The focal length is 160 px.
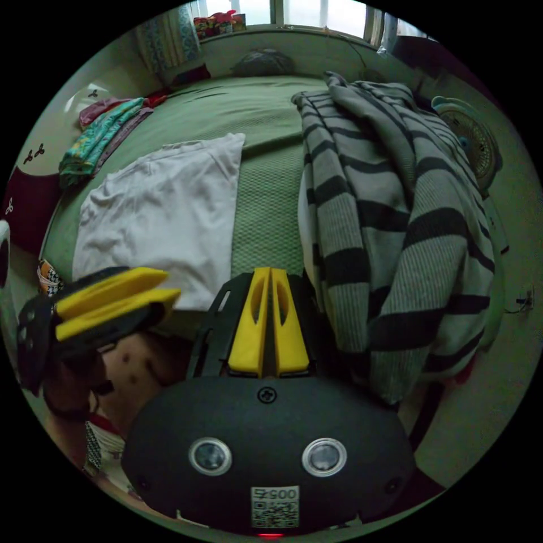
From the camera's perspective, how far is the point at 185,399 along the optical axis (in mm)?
41

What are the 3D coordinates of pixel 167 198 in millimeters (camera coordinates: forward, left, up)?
(228, 191, 137)

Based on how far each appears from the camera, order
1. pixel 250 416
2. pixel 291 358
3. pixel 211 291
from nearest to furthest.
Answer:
1. pixel 250 416
2. pixel 291 358
3. pixel 211 291

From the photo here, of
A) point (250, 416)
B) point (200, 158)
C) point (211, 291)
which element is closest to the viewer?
point (250, 416)

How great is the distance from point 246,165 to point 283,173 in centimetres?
7.1

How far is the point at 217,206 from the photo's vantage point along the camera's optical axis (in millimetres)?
223

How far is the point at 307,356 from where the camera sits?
2.53 inches

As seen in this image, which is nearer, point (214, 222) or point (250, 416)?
point (250, 416)

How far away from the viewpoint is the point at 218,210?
22.2cm

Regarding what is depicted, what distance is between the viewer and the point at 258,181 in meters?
0.233

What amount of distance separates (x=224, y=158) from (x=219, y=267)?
19.7cm

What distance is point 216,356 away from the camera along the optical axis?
0.061m

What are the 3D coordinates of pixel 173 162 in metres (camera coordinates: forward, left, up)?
(0.250, 0.215, 0.242)

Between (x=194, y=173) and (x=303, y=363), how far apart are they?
0.317 meters

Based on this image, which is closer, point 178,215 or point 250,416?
point 250,416

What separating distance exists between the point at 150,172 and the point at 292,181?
319 millimetres

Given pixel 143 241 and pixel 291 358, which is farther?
pixel 143 241

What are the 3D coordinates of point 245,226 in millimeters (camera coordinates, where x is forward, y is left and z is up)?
(217, 41, 69)

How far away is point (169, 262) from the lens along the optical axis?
0.205 meters

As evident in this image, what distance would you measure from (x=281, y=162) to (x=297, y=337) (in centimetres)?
28.2

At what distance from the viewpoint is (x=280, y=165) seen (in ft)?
0.776

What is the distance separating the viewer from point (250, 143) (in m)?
0.258

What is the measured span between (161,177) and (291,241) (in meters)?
0.295
